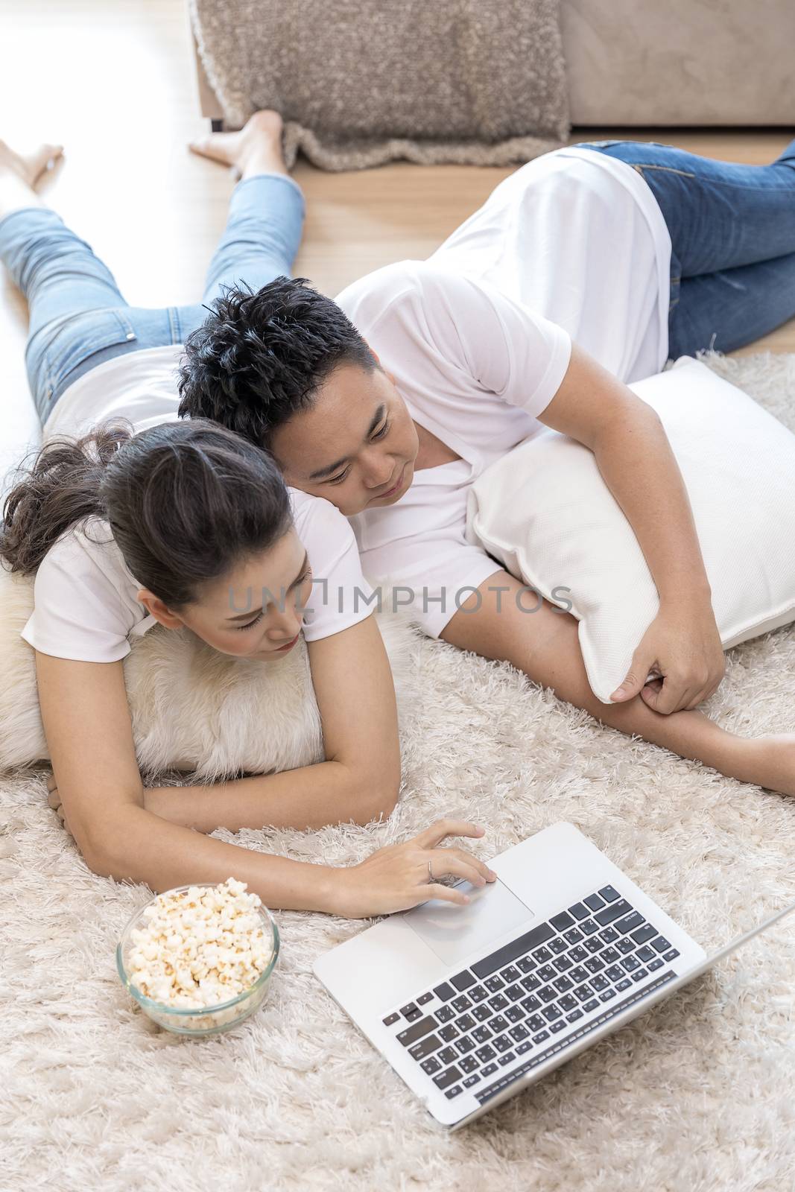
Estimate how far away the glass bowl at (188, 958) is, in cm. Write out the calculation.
Opposite edges: (116, 958), (278, 958)
Physical size: about 14.7 cm
Size in pixels = 278 - 116 = 162 px
Focal length: about 1080 px
Depth = focal length * physical size / size in pixels = 1080 * 14.7 / 162 = 98.0 cm
